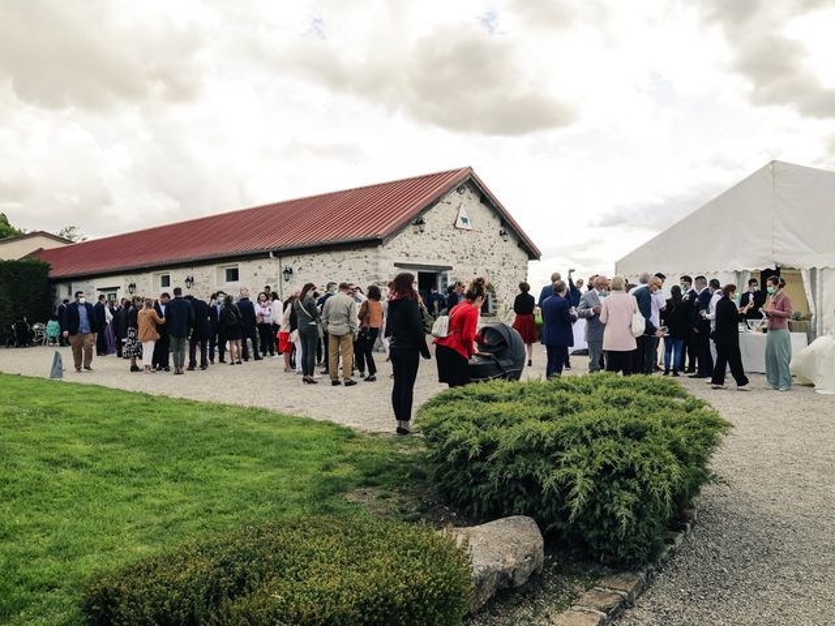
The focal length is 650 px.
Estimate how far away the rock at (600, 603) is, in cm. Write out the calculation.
Edge pixels: (581, 597), (622, 606)
Real size ≈ 22.6 cm
Size in pixels = √((622 − 581)² + (606 − 597)²) = 42 px
Depth = focal length × real size / size in pixels = 650 × 22.6 / 42 = 349.8 cm
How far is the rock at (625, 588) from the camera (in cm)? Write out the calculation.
Edge pixels: (598, 585), (645, 585)
Real size ≈ 26.5 cm
Size in pixels = 645 − 598 = 47 px
Depth = focal length × real size / size in pixels = 650 × 26.5 / 47 = 366.5 cm
